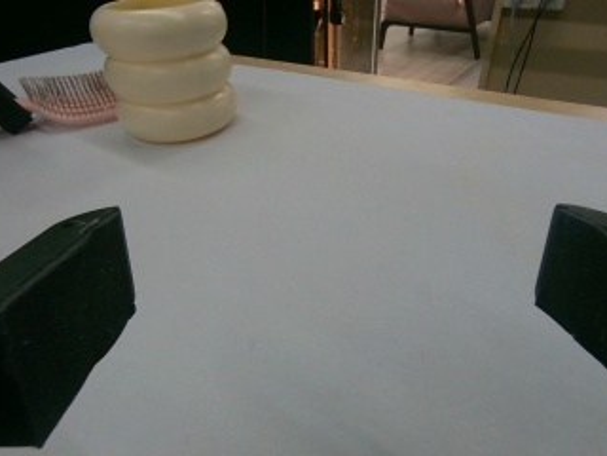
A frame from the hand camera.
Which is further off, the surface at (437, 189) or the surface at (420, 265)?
The surface at (437, 189)
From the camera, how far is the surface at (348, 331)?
177 mm
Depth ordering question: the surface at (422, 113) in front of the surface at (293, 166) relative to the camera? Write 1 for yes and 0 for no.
0
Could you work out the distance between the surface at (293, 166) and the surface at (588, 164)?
207 mm
